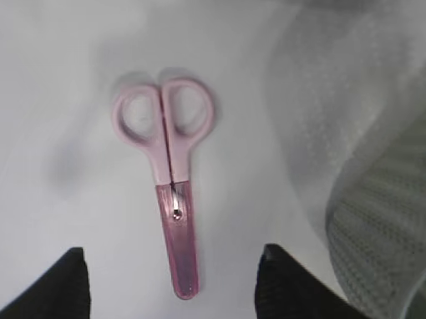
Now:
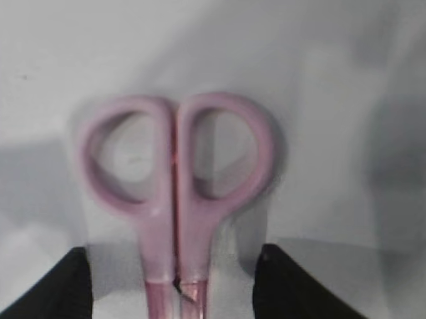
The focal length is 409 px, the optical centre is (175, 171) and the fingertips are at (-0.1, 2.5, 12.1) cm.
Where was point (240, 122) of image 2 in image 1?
[195, 93]
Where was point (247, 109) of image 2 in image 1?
[198, 85]
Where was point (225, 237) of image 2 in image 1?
[196, 158]
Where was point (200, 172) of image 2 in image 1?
[177, 123]
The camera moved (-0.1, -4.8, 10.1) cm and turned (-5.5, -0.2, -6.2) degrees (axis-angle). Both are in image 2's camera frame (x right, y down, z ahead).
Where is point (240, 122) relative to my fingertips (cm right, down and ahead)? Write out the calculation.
Same point in image 1: (195, 93)
Lens distortion: small
Without the rotation = (195, 93) rotated by (5.5, 0.2, 6.2) degrees = (208, 54)
Parallax in y = 54 − 122 = -68 px
Pixels from centre = 54 − 171 = -117 px
Depth = (focal length × move down − pixels from centre × move ahead) ÷ parallax = (409 × (-4.8) − (-117) × 10.1) ÷ (-68) = (-1963.2 − (-1181.7)) ÷ (-68) = -781.5 ÷ (-68) = 11.5 cm
Right of the camera = (x − centre x) × depth ÷ focal length = (240 − 175) × 11.5 ÷ 409 = 1.8 cm
Down from the camera = (y − centre y) × depth ÷ focal length = (122 − 171) × 11.5 ÷ 409 = -1.4 cm
From the fingertips = (right, down, depth) − fingertips = (1.8, -1.4, 11.5) − (-0.1, 2.5, 12.1) = (1.9, -3.9, -0.6) cm
Would the fingertips close on that exact spot? no
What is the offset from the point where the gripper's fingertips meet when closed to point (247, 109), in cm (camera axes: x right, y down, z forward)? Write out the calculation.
Same point in image 1: (198, 85)
Lens distortion: small
Without the rotation = (198, 85) rotated by (5.5, 0.2, 6.2) degrees = (212, 46)
Parallax in y = 46 − 109 = -63 px
Pixels from centre = 46 − 171 = -125 px
Depth = (focal length × move down − pixels from centre × move ahead) ÷ parallax = (409 × (-4.8) − (-125) × 10.1) ÷ (-63) = (-1963.2 − (-1262.5)) ÷ (-63) = -700.7 ÷ (-63) = 11.1 cm
Right of the camera = (x − centre x) × depth ÷ focal length = (247 − 175) × 11.1 ÷ 409 = 2.0 cm
Down from the camera = (y − centre y) × depth ÷ focal length = (109 − 171) × 11.1 ÷ 409 = -1.7 cm
From the fingertips = (right, down, depth) − fingertips = (2.0, -1.7, 11.1) − (-0.1, 2.5, 12.1) = (2.1, -4.2, -1.0) cm
Would the fingertips close on that exact spot? no
